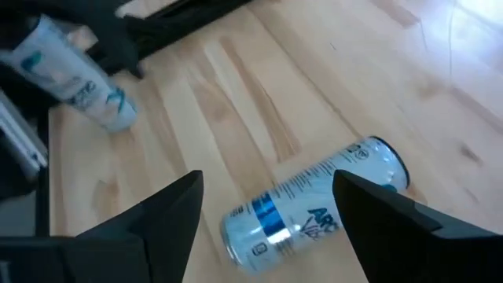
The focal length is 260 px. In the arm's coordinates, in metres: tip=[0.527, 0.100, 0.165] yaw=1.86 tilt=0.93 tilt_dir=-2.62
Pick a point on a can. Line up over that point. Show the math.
Can: pixel (314, 205)
Going straight down, the gripper lands at: (303, 230)
Offset right in the image ~ 0.010 m
Offset up in the image ~ 0.017 m
Image right, in the arm's axes = (cos(yaw), sin(yaw)) = (cos(1.86), sin(1.86)) = (-0.285, 0.958)
Image up, in the arm's axes = (-sin(yaw), cos(yaw)) = (-0.958, -0.285)
Move = offset right * image right + offset up * image up = 0.010 * (-0.285, 0.958) + 0.017 * (-0.958, -0.285) = (-0.019, 0.005) m
New position = tip + move = (0.527, 0.100) + (-0.019, 0.005) = (0.508, 0.105) m
Distance to move = sqrt((-0.019)**2 + 0.005**2) = 0.01965 m
Lined up before moving (within 0.02 m)? 0.01965 < 0.02, so yes
